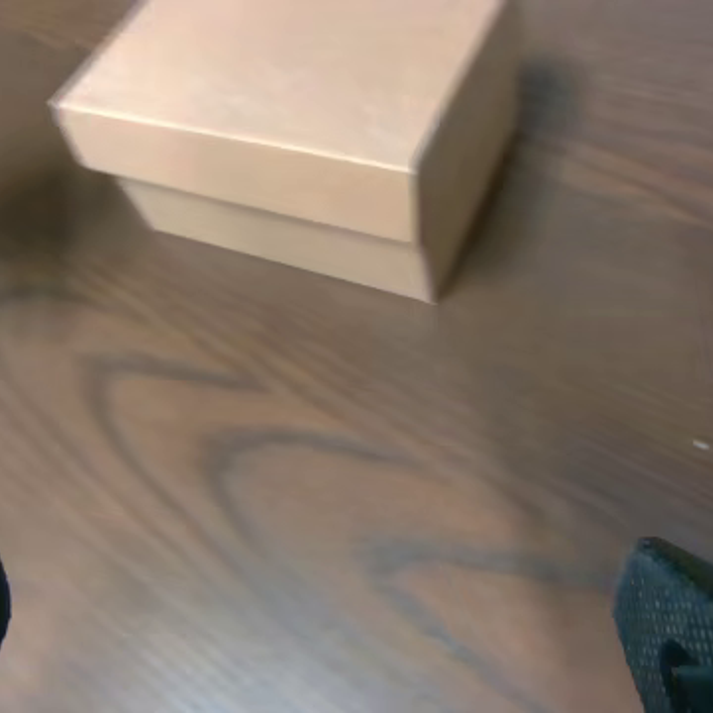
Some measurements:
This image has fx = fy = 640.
Is the gap between the fingertips and the box located at (298, 125) smaller than 10 cm?
Answer:
No
